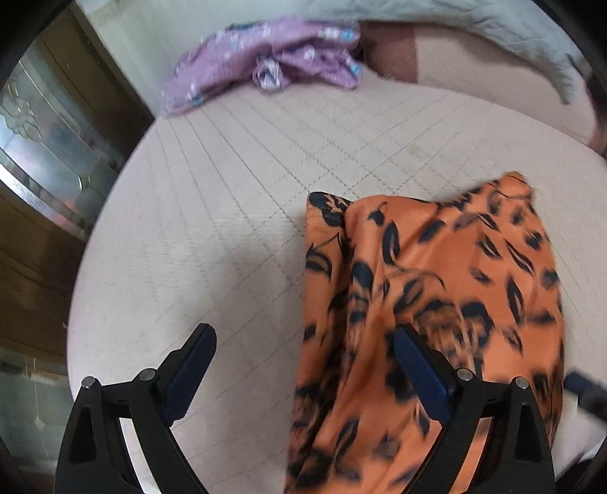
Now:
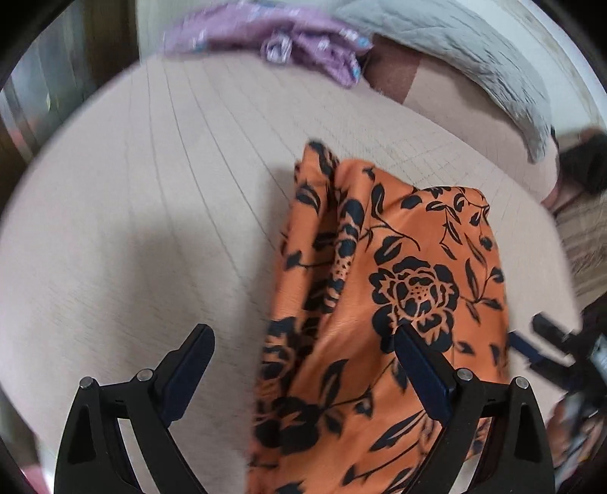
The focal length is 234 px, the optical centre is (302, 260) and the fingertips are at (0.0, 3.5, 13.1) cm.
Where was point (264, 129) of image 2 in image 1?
[278, 171]
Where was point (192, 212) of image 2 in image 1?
[226, 276]
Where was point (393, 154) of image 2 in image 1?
[419, 152]
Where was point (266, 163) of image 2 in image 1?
[285, 211]
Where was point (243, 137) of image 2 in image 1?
[260, 187]
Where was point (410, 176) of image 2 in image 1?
[443, 174]
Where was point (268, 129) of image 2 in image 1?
[282, 170]
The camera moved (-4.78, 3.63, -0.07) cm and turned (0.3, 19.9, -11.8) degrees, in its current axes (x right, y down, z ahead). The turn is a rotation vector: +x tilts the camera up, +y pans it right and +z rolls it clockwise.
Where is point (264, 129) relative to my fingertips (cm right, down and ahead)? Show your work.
Match in image 1: (278, 171)
Lens distortion: too large to triangulate
Depth by eye: about 23.5 cm
Right of the camera: about -4.4 cm
Down from the camera: about -15.1 cm
From the fingertips = (right, down, depth) - fingertips = (-4.4, -15.1, 23.5) - (0.0, 3.5, 13.1) = (-4.4, -18.6, 10.4) cm
Between the fingers? no
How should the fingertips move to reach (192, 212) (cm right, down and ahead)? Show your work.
Match in image 1: (226, 276)
Lens distortion: too large to triangulate
Depth by eye: about 17.3 cm
Right of the camera: about -9.0 cm
Down from the camera: about -3.9 cm
From the fingertips = (right, down, depth) - fingertips = (-9.0, -3.9, 17.3) - (0.0, 3.5, 13.1) = (-9.0, -7.4, 4.2) cm
Between the fingers? no
